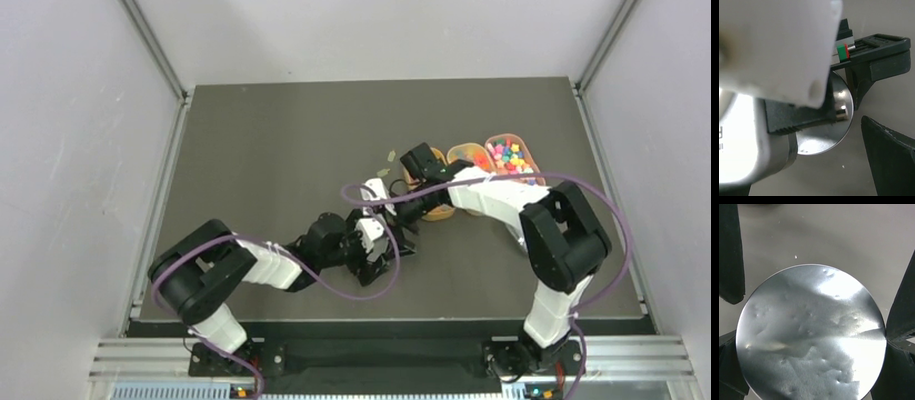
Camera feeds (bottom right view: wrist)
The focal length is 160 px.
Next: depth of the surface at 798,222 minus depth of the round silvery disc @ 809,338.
0.091m

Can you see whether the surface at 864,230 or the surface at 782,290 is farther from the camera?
the surface at 864,230

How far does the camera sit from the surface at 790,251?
0.165m

